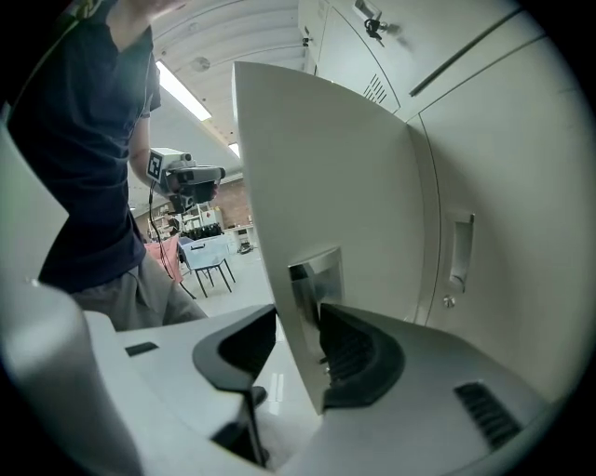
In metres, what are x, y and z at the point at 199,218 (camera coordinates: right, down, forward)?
(-3.113, -0.554, 3.907)

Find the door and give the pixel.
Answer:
(317, 177)

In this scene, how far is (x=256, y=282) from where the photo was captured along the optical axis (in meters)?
1.836

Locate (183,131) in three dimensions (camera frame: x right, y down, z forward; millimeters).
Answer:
(-2084, -1913, 1777)

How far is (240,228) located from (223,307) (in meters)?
3.537

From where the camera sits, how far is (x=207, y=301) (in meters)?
1.457

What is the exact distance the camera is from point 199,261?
1.413m

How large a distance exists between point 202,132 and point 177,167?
3021 millimetres

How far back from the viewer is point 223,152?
311.1cm

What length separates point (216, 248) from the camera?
1.519 m

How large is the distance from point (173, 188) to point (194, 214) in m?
5.362

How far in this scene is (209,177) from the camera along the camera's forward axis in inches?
9.71

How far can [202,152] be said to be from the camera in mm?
2730

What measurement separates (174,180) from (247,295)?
1.570 metres

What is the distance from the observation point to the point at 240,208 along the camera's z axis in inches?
186.50
